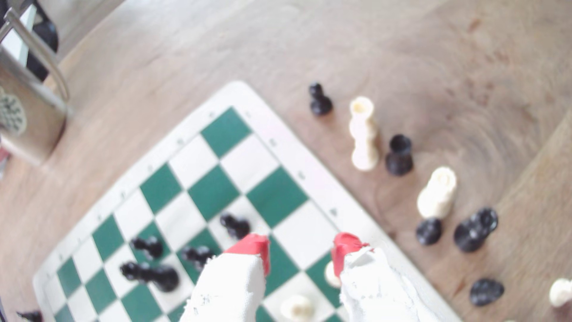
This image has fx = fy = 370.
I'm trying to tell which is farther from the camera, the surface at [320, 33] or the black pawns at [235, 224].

the surface at [320, 33]

